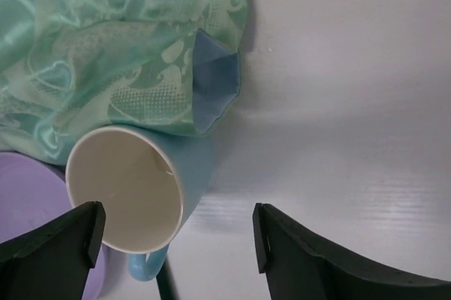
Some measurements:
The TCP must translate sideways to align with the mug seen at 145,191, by 28 millimeters to the left.
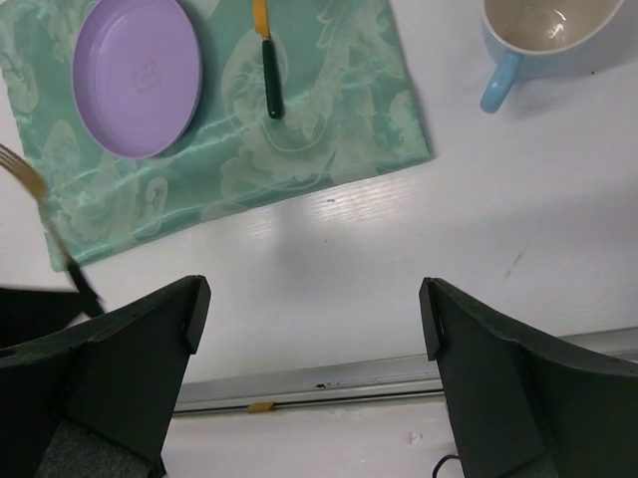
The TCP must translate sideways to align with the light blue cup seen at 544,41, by 186 millimeters to the right.
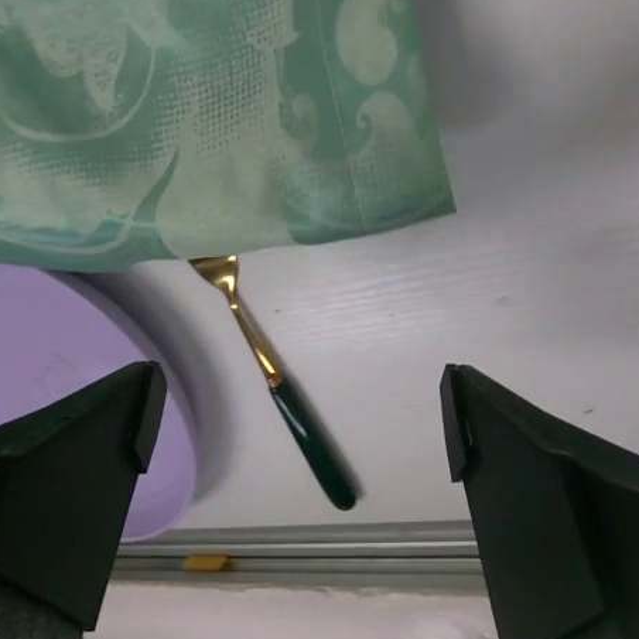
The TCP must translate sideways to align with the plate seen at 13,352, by 179 millimeters to the left.
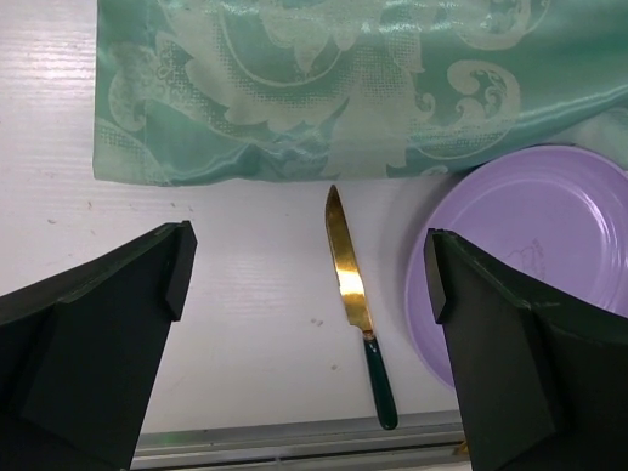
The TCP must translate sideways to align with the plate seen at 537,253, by 166 millimeters to the right.
